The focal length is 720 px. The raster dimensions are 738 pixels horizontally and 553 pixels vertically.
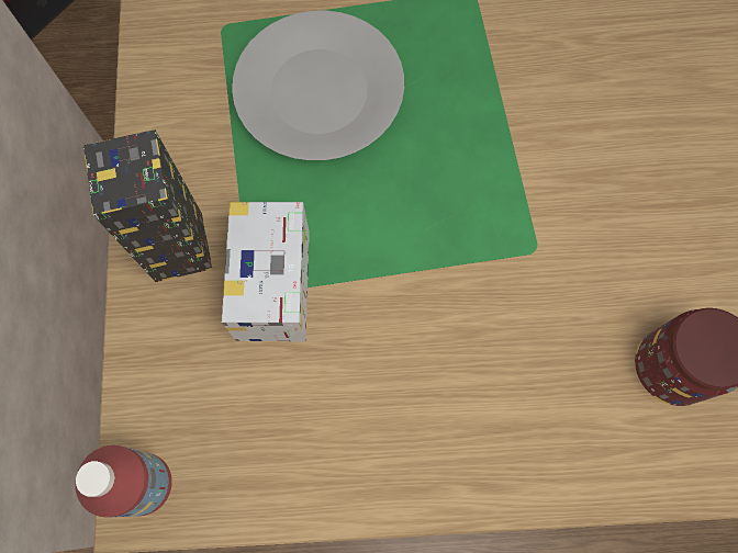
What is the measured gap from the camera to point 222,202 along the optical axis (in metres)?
0.866

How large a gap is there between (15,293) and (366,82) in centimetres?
61.4

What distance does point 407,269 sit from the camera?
84.0 cm

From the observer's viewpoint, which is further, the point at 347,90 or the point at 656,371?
the point at 347,90

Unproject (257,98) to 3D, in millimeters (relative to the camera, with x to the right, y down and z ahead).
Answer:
(-140, -223, 898)

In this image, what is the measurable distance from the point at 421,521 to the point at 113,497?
31.2 centimetres

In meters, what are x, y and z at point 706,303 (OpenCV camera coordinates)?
(0.382, 0.030, 0.830)

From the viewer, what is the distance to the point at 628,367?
807 millimetres

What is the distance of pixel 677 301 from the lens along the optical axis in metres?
0.831

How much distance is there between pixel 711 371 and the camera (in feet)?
2.305

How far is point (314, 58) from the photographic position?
923 mm

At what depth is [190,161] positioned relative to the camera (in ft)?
2.896

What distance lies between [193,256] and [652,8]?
67.1cm

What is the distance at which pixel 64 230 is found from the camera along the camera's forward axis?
1266mm

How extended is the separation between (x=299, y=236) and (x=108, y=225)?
0.634 feet

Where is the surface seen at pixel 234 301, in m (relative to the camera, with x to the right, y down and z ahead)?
(-0.138, 0.025, 0.736)

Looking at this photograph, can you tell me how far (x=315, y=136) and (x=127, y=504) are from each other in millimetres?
473

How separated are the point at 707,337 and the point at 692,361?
30mm

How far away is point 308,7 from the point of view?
0.952 meters
